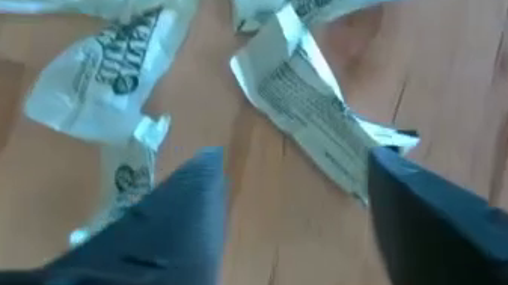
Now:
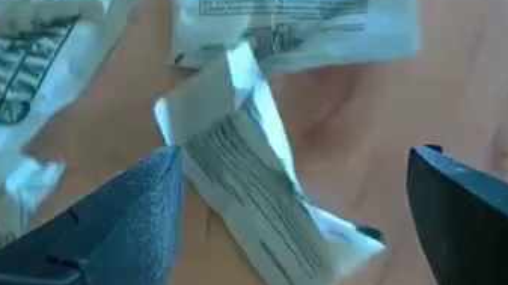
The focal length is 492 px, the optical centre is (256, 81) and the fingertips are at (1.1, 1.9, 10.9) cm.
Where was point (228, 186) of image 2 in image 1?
[293, 115]
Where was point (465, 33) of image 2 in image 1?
out of view
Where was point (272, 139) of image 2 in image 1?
[321, 74]
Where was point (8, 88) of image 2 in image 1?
[121, 67]
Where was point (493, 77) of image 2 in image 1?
out of view
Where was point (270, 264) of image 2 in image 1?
[334, 167]
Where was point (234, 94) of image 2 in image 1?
[287, 45]
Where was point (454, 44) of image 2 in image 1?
out of view
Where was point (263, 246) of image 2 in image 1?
[327, 155]
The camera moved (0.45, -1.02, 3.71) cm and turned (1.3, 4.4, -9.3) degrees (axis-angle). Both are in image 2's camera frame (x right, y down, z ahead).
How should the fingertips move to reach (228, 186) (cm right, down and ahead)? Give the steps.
In image 1: (293, 115)
Lens distortion: small
Corrected for the turn = (293, 115) rotated by (-1.3, -4.4, 9.3) degrees = (248, 129)
Shift in y = 129 − 186 = -57 px
Pixels from centre = 129 − 81 = 48 px
Depth = (focal length × move down − pixels from centre × move ahead) / shift = (492 × (-1.02) − 48 × 3.71) / (-57) = (-501.84 − 178.08) / (-57) = -679.92 / (-57) = 11.9 cm
Right of the camera = (x − centre x) × depth / focal length = (228 − 256) × 11.9 / 492 = -0.7 cm
Down from the camera = (y − centre y) × depth / focal length = (186 − 81) × 11.9 / 492 = 2.5 cm
Offset = (right, down, depth) − fingertips = (-0.7, 2.5, 11.9) − (1.1, 1.9, 10.9) = (-1.8, 0.6, 1.0) cm
Between the fingers? maybe
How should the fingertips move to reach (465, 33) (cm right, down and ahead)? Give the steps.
In image 1: out of view, so can't triangulate
Estimated depth ≈ 12.8 cm
Right of the camera = (x − centre x) × depth / focal length = (465 − 256) × 12.8 / 492 = 5.4 cm
Down from the camera = (y − centre y) × depth / focal length = (33 − 81) × 12.8 / 492 = -1.2 cm
Offset = (right, down, depth) − fingertips = (5.4, -1.2, 12.8) − (1.1, 1.9, 10.9) = (4.3, -3.1, 1.9) cm
Between the fingers? no
